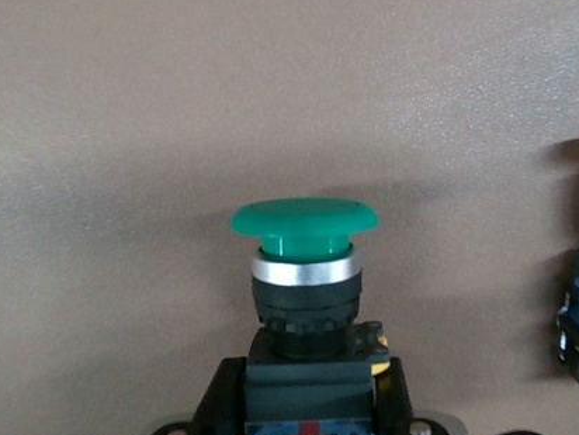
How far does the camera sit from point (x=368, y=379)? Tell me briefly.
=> Point (x=368, y=379) appears at a camera distance of 5.4 inches.
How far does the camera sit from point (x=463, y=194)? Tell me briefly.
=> Point (x=463, y=194) appears at a camera distance of 6.8 inches.
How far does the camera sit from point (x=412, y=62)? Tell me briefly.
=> Point (x=412, y=62) appears at a camera distance of 6.7 inches.
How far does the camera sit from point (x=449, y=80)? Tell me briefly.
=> Point (x=449, y=80) appears at a camera distance of 6.6 inches.
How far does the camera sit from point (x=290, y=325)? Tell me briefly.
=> Point (x=290, y=325) appears at a camera distance of 5.5 inches.
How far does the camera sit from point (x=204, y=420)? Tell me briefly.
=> Point (x=204, y=420) appears at a camera distance of 5.1 inches.
